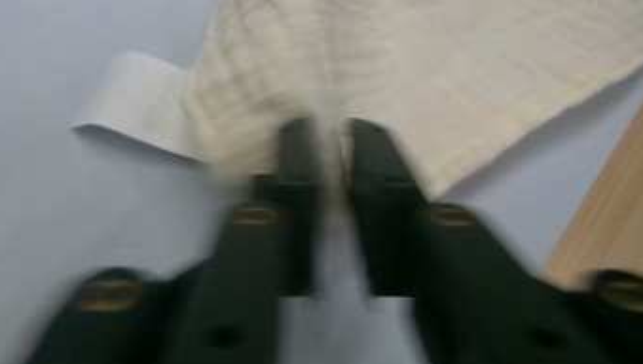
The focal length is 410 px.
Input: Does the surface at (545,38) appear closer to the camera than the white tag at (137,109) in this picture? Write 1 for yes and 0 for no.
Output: 0
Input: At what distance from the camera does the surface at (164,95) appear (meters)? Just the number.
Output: 0.139
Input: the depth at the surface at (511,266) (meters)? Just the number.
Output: 0.065
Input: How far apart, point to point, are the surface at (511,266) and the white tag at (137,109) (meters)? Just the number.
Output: 0.121
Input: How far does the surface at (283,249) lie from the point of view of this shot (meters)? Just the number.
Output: 0.071
